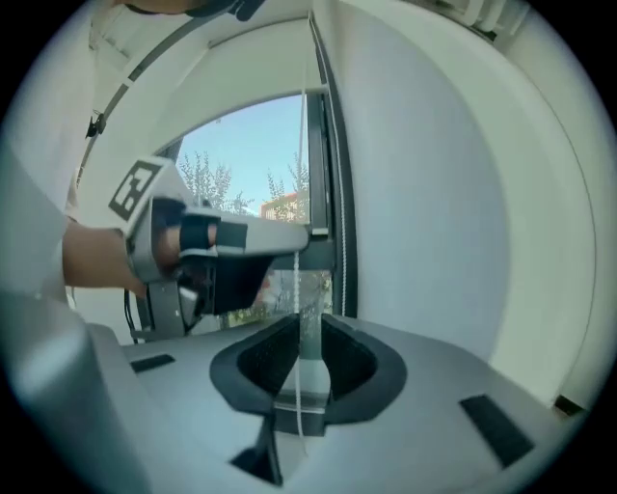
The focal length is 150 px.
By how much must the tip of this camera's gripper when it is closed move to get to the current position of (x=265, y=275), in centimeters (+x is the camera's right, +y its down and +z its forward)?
(-3.4, -2.4, 2.6)

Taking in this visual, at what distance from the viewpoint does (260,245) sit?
0.102 meters

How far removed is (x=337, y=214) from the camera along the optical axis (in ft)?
0.818

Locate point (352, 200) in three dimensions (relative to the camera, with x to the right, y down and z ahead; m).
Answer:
(0.076, -0.080, 0.247)

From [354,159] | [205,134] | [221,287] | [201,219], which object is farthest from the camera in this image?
[205,134]

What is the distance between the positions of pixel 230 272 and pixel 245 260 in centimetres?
1.7

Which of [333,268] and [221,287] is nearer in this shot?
[221,287]

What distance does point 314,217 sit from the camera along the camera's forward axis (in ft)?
0.957

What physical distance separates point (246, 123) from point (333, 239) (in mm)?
448

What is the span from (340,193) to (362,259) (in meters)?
0.121

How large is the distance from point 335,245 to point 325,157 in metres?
0.201

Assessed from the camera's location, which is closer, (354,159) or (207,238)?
(207,238)

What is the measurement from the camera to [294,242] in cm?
11.6

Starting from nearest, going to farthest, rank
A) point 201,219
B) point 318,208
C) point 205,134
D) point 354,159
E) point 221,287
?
point 201,219 → point 221,287 → point 354,159 → point 318,208 → point 205,134

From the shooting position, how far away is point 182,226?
0.282 feet

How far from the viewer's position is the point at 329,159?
0.302 m

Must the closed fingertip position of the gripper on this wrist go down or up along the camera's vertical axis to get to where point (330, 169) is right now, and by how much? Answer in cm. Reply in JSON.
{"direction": "up", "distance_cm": 22.2}

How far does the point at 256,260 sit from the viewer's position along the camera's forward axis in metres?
0.121

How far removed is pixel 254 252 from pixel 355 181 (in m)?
0.214

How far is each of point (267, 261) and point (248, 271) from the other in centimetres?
2.0

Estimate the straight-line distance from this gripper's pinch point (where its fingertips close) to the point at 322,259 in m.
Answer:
0.201

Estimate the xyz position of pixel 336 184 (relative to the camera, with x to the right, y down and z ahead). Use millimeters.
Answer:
(51, -110, 253)

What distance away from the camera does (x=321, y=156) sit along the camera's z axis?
29.6 cm

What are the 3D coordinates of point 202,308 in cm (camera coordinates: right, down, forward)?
(-9.4, 5.6, 10.7)

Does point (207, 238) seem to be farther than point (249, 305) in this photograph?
No

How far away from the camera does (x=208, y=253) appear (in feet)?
0.294

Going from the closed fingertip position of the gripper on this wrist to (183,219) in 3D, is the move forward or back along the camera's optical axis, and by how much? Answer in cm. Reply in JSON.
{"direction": "back", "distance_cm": 2.1}
